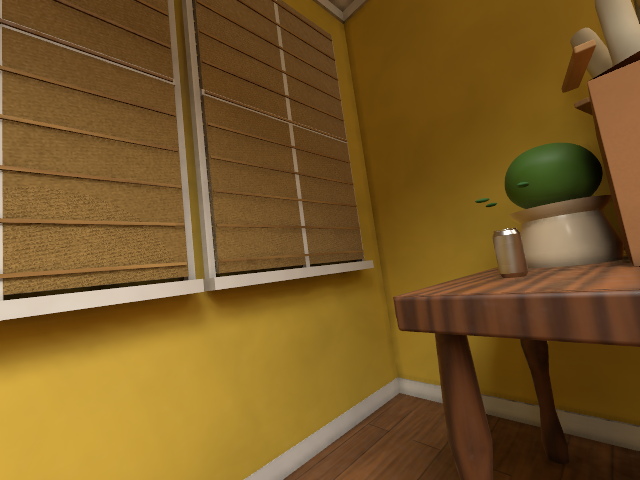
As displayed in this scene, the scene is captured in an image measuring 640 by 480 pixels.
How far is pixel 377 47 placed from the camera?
6.201ft

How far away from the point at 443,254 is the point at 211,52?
59.34 inches

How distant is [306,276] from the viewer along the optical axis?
4.283 feet

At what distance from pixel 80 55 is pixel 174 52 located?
0.332 m

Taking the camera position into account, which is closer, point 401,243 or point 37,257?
point 37,257

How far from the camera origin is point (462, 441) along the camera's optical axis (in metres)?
0.587

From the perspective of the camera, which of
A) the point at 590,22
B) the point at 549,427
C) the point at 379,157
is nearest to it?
the point at 549,427

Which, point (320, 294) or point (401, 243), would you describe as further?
point (401, 243)

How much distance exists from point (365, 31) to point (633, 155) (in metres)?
1.862

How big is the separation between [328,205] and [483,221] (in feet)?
2.631

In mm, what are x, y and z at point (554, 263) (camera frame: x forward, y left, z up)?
(897, -745, -75)

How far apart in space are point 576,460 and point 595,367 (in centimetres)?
36.1

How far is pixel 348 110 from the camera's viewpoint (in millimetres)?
1951

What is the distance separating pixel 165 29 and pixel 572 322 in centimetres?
149.9

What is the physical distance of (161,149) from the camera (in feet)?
3.266

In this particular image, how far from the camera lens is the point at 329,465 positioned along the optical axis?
120.9 cm

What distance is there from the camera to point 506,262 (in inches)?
29.49

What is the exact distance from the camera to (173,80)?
1.068 metres

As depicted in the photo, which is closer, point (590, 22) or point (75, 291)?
point (75, 291)

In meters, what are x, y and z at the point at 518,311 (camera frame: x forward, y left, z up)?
(0.487, -0.342, -0.123)

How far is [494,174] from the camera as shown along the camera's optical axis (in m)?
1.408

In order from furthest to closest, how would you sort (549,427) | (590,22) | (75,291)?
(590,22), (549,427), (75,291)

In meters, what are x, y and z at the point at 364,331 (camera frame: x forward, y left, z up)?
(1.672, -0.263, -0.541)
